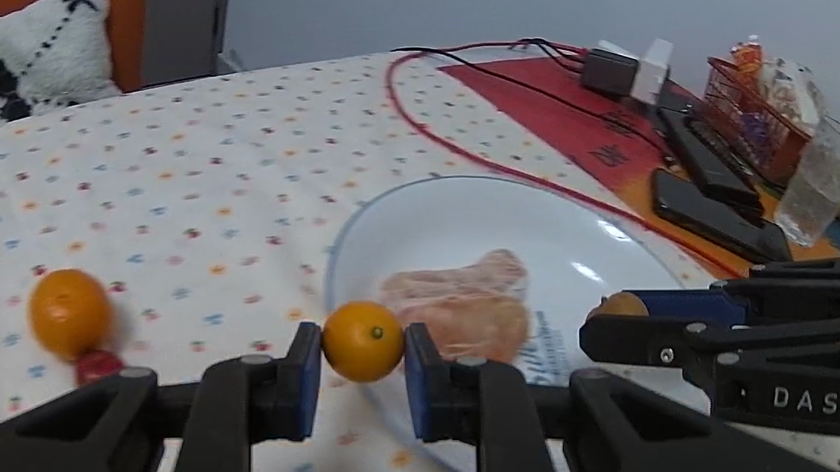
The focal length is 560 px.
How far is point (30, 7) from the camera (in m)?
0.606
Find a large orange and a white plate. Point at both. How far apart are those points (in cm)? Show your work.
Large orange: at (362, 334), depth: about 14.7 cm
White plate: at (432, 223), depth: about 30.8 cm
Offset in the image plane: about 4.5 cm
Depth offset = 30.8 - 14.7 = 16.1 cm
Total distance = sqrt(offset in the image plane^2 + depth offset^2) = sqrt(4.5^2 + 16.1^2) = 16.7 cm
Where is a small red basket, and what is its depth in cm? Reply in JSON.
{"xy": [767, 140], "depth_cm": 56.0}
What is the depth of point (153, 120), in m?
0.380
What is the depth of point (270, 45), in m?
1.722
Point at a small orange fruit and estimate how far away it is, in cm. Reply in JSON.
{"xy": [68, 304], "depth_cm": 20.4}
